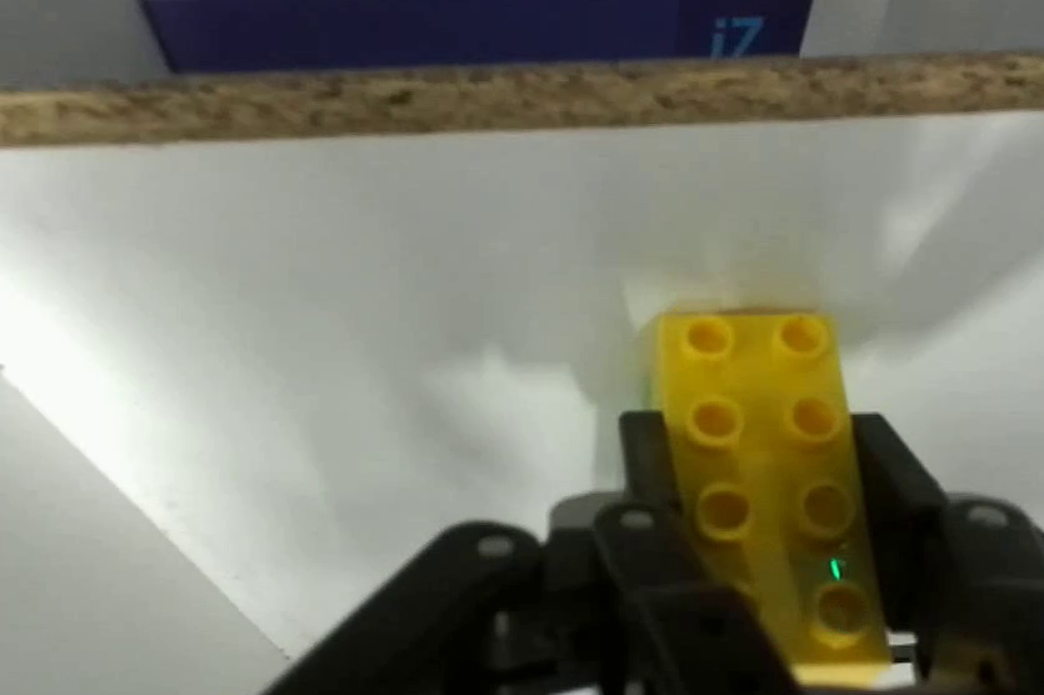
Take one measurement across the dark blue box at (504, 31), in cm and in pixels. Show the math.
Actual size ≈ 17.5 cm
Edge pixels: (155, 31), (803, 31)
Apparent size = 803 − 155 = 648 px
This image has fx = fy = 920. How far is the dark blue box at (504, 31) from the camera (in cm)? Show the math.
Distance = focal length × actual size / apparent size = 920 × 17.5 / 648 = 24.8 cm
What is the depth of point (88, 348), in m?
0.158
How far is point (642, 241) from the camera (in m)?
0.147
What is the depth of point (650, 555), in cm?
11.6
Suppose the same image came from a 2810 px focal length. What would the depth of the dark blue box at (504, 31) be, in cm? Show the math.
Distance = focal length × actual size / apparent size = 2810 × 17.5 / 648 = 75.9 cm
